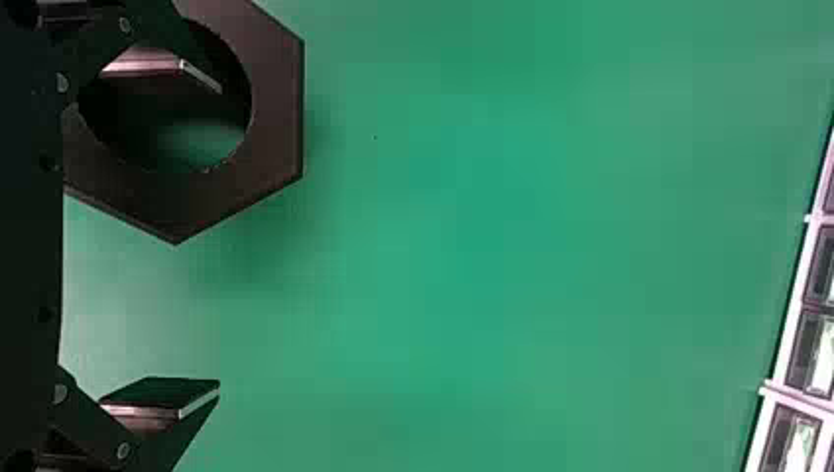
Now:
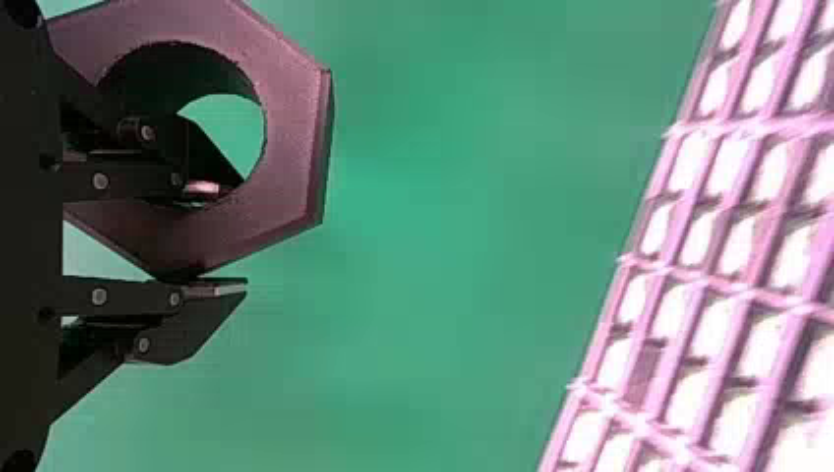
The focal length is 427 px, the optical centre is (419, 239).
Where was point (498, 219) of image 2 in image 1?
[655, 183]
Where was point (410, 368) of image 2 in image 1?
[564, 390]
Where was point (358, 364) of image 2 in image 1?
[502, 392]
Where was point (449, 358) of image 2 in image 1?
[610, 372]
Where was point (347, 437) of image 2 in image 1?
out of view
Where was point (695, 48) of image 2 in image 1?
out of view
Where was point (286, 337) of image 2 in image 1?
[410, 366]
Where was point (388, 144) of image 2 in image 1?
[515, 98]
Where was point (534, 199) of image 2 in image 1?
[695, 153]
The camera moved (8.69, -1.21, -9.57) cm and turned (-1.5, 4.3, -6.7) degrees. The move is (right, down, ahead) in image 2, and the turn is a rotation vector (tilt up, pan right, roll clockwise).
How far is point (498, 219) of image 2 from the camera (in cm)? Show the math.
In image 1: (655, 183)
Lens distortion: small
Corrected for the turn = (655, 183) rotated by (1.5, -4.3, 6.7) degrees = (621, 199)
Disparity in x = 621 - 498 = 123 px
Pixels from centre = 621 - 419 = 202 px
Depth = (focal length · move right - pixels from centre · move ahead) / disparity = (427 · 8.69 - 202 · (-9.57)) / 123 = (3710.63 - (-1933.14)) / 123 = 5643.77 / 123 = 45.9 cm
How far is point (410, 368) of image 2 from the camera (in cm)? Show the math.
In image 1: (564, 390)
Lens distortion: small
Corrected for the turn = (564, 390) rotated by (1.5, -4.3, 6.7) degrees = (511, 388)
Disparity in x = 511 - 410 = 101 px
Pixels from centre = 511 - 419 = 92 px
Depth = (focal length · move right - pixels from centre · move ahead) / disparity = (427 · 8.69 - 92 · (-9.57)) / 101 = (3710.63 - (-880.44)) / 101 = 4591.07 / 101 = 45.5 cm
